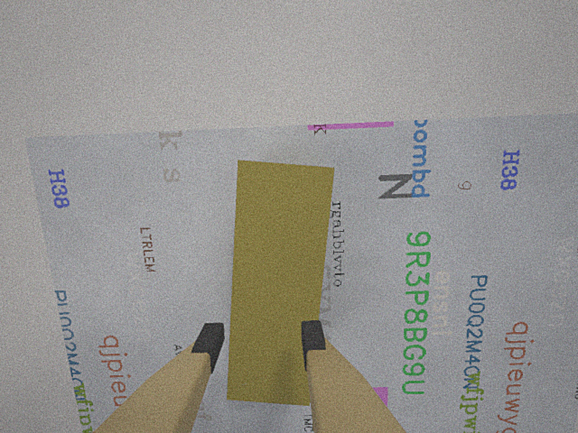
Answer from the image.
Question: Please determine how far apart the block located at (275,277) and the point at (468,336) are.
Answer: 18.0 cm

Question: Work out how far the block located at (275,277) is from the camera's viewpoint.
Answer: 16.0 cm

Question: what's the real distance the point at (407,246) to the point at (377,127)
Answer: 9.3 cm

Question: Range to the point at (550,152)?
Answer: 20.3 cm

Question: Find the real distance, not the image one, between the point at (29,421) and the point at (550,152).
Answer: 48.2 cm

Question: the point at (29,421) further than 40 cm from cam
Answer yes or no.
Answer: no

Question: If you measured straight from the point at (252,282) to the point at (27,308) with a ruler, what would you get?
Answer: 20.9 cm

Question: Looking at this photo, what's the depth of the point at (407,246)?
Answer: 21.6 cm

